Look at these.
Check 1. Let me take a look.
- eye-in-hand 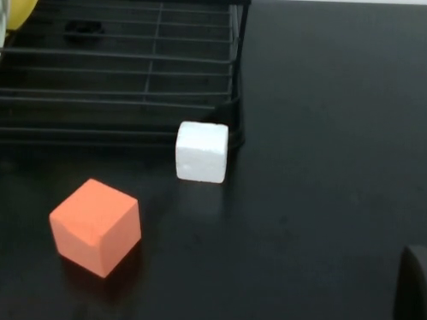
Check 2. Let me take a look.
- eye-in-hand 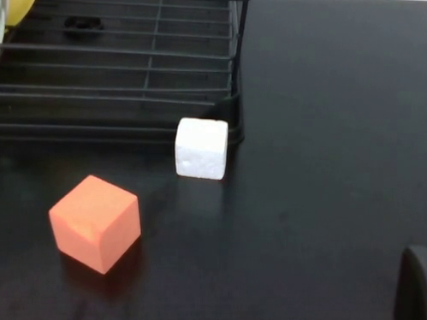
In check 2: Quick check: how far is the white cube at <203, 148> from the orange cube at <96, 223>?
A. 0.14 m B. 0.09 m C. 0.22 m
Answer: B
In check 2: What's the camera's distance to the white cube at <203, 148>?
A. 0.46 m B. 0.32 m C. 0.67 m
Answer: B
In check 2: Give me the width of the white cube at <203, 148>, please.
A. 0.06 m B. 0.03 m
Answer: B
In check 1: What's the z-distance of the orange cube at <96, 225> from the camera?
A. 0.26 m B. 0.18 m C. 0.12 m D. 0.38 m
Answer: A
